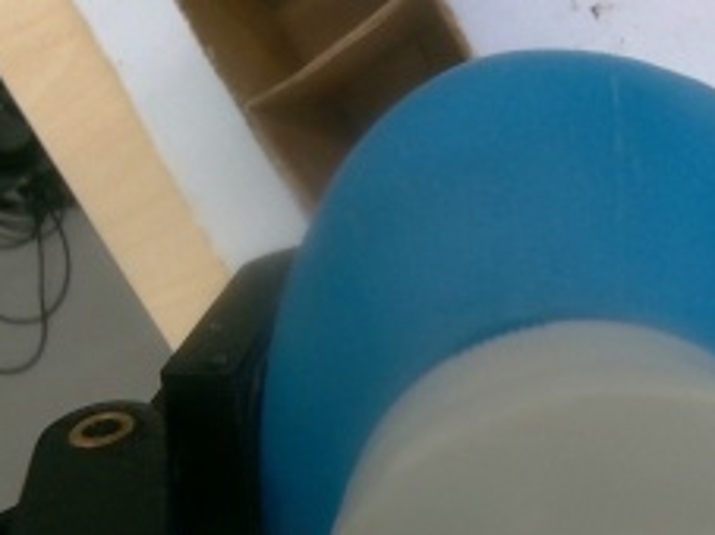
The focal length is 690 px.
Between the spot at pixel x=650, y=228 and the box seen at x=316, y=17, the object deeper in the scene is the box seen at x=316, y=17.
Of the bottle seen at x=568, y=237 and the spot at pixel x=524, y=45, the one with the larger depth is the spot at pixel x=524, y=45.
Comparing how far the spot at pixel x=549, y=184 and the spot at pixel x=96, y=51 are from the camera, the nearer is the spot at pixel x=549, y=184.
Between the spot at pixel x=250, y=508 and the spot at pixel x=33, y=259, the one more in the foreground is the spot at pixel x=250, y=508.
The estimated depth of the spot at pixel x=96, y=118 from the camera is 521 mm.
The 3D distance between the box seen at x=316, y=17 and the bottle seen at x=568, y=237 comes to 404 mm.
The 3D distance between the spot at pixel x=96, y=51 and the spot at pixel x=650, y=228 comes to 504 mm.
